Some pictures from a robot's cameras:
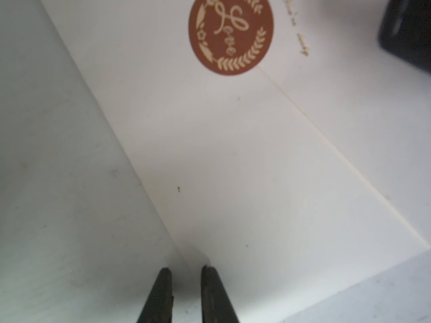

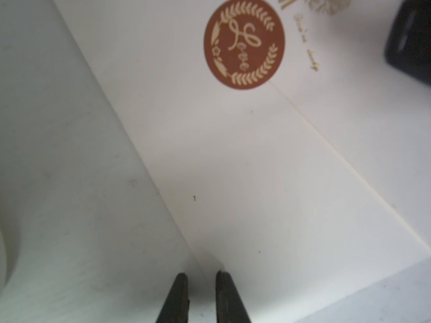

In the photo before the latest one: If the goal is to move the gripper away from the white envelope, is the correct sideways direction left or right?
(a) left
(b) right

a

